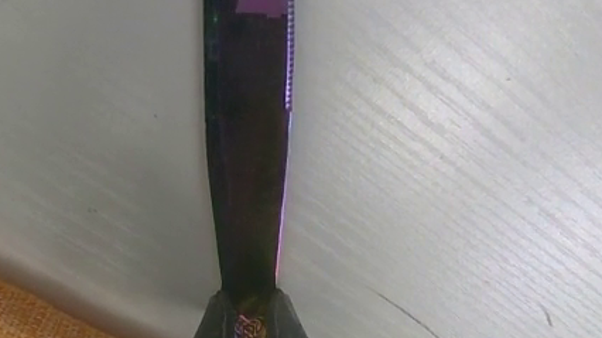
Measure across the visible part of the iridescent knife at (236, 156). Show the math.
True size ≈ 1.9 cm
Edges: (208, 156), (286, 156)
Size in the image = 286 − 208 = 78 px
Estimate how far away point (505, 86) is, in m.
0.13
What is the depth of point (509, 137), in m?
0.14
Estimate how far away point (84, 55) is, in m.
0.13
